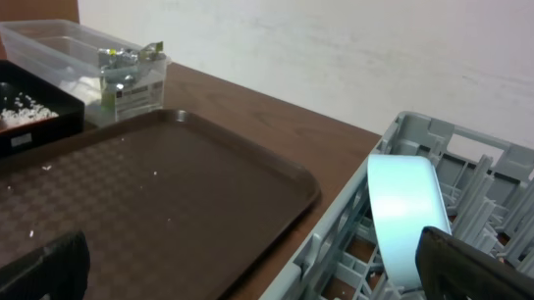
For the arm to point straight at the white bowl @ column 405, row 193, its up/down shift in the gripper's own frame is 6.3cm down.
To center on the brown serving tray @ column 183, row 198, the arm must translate left.
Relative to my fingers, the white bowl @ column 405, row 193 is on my right.
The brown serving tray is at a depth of 36.9cm.
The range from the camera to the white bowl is 23.5cm.
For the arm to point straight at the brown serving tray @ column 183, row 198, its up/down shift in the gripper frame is 14.4cm down.
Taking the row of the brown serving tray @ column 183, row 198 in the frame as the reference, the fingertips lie below it.
